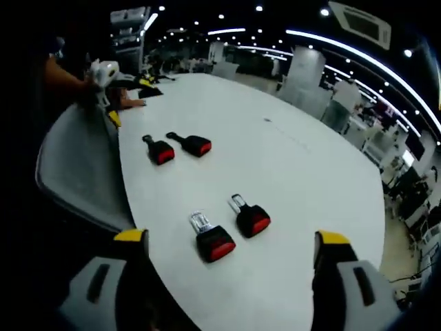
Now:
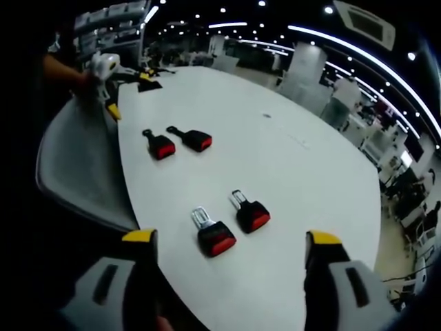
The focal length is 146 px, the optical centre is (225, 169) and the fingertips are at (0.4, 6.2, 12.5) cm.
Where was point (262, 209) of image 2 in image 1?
[263, 213]
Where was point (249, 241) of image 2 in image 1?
[249, 245]
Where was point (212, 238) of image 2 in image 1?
[211, 242]
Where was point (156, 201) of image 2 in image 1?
[154, 205]
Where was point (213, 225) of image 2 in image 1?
[212, 230]
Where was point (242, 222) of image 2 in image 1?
[242, 226]
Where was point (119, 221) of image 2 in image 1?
[118, 224]
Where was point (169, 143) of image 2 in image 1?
[168, 149]
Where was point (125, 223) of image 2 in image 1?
[124, 226]
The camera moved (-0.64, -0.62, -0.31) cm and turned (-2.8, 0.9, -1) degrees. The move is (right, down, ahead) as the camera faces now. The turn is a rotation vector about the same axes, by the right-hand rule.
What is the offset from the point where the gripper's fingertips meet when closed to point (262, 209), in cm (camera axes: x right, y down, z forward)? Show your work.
Match in image 1: (263, 213)
Lens distortion: small
Without the rotation = (263, 213) rotated by (2.8, -0.9, 1) degrees = (259, 206)
Shift in x = 259 - 262 = -3 px, too small to triangulate
Depth ≈ 25.0 cm
Right of the camera ≈ 6.8 cm
Down from the camera ≈ 7.2 cm
Offset = (right, down, depth) - fingertips = (6.8, 7.2, 25.0) - (0.4, 6.2, 12.5) = (6.4, 1.0, 12.5) cm
Would the fingertips close on that exact spot? no
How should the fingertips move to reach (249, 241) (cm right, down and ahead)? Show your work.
Match in image 1: (249, 245)
Lens distortion: too large to triangulate
Depth ≈ 23.1 cm
Right of the camera ≈ 4.1 cm
Down from the camera ≈ 12.6 cm
Offset = (right, down, depth) - fingertips = (4.1, 12.6, 23.1) - (0.4, 6.2, 12.5) = (3.7, 6.4, 10.6) cm
Would the fingertips close on that exact spot? no
